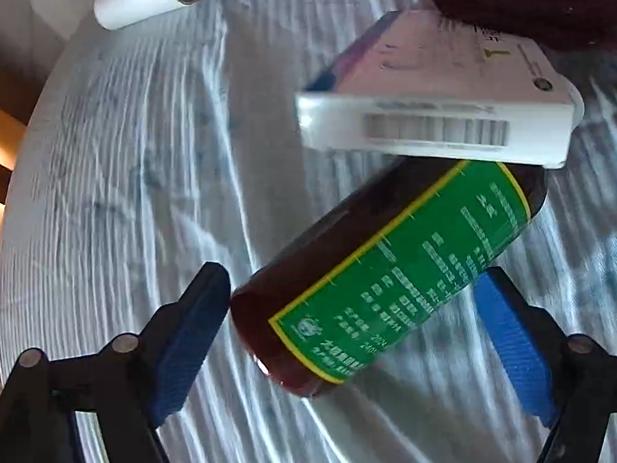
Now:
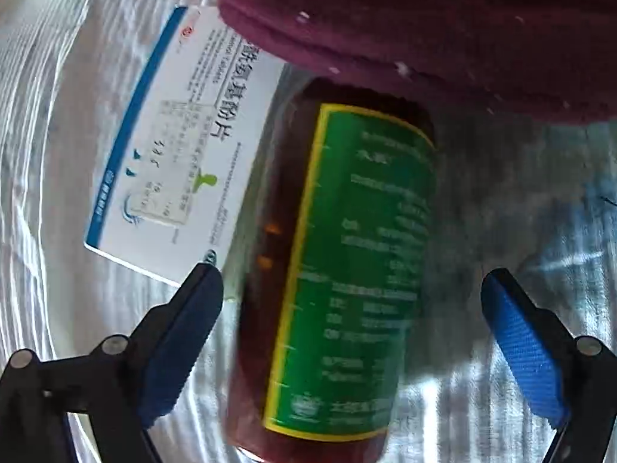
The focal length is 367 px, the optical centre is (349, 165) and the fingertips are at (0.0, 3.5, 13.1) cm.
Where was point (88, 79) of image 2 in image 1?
[262, 77]
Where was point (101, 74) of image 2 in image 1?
[278, 71]
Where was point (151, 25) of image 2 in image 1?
[322, 26]
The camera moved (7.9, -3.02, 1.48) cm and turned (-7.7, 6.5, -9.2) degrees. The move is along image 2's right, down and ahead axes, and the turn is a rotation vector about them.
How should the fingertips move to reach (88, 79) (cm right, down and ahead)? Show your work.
Match in image 1: (262, 77)
Lens distortion: too large to triangulate
Depth ≈ 14.8 cm
Right of the camera ≈ -13.3 cm
Down from the camera ≈ -4.4 cm
From the fingertips = (right, down, depth) - fingertips = (-13.3, -4.4, 14.8) - (0.0, 3.5, 13.1) = (-13.3, -7.9, 1.7) cm
Between the fingers? no
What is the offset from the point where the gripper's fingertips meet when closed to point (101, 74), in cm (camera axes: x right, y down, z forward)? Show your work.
Match in image 1: (278, 71)
Lens distortion: too large to triangulate
Depth ≈ 14.8 cm
Right of the camera ≈ -12.4 cm
Down from the camera ≈ -4.5 cm
From the fingertips = (right, down, depth) - fingertips = (-12.4, -4.5, 14.8) - (0.0, 3.5, 13.1) = (-12.4, -8.0, 1.7) cm
Between the fingers? no
